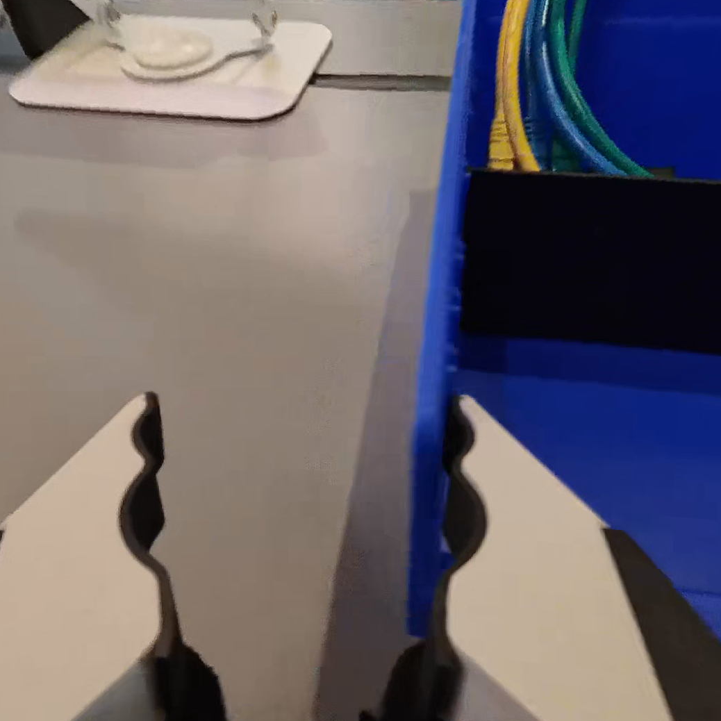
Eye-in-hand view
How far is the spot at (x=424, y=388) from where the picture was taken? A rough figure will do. 0.12m
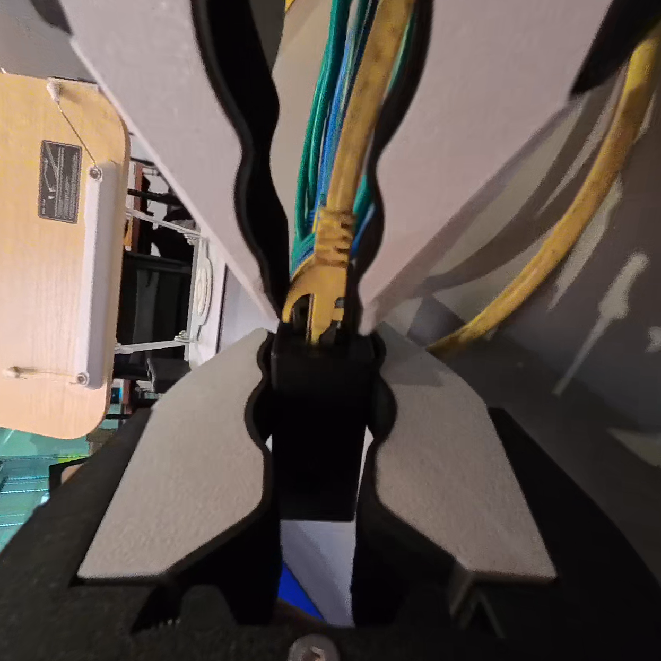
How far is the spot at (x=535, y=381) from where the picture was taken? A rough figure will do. 0.13m
